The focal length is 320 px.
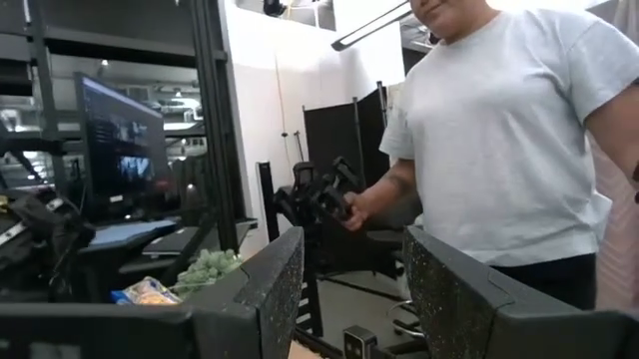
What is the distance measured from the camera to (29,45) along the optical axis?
2028 mm

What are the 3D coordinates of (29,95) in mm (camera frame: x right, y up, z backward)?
(-1962, 587, -2143)

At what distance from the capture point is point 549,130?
1.758 ft

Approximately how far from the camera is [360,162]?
9.971 feet

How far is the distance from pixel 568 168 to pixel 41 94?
2.91m

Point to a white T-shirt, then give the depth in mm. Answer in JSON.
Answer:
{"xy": [499, 130], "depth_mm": 568}

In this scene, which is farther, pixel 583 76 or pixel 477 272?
pixel 583 76

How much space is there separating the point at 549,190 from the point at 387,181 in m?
0.34

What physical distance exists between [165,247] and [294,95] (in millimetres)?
2602

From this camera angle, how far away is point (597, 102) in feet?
1.61

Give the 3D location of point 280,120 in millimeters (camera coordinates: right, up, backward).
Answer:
(-434, 642, -3321)

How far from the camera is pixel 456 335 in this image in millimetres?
72

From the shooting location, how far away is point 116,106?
975 mm

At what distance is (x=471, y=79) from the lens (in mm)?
594

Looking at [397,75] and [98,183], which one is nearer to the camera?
[98,183]

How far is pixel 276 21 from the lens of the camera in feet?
10.75

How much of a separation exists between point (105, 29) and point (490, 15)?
2672 mm

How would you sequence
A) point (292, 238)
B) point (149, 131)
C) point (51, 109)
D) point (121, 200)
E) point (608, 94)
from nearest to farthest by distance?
point (292, 238), point (608, 94), point (121, 200), point (149, 131), point (51, 109)
